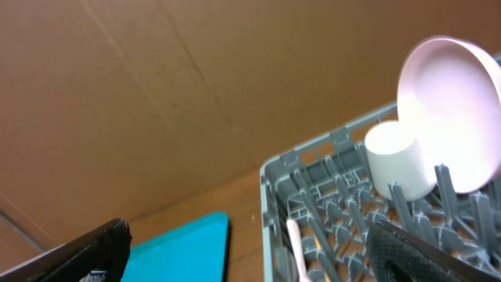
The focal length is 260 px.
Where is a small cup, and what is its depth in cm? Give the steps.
Pixel: (401, 165)
Edge pixels: (390, 121), (409, 200)
Apparent span = sqrt((409 - 390)^2 + (200 - 121)^2) = 81 px
True span: about 10.3 cm
Depth = focal length * true span / apparent span = 260 * 10.3 / 81 = 33.1 cm
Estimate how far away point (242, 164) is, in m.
0.672
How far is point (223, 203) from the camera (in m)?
0.620
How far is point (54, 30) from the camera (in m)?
0.545
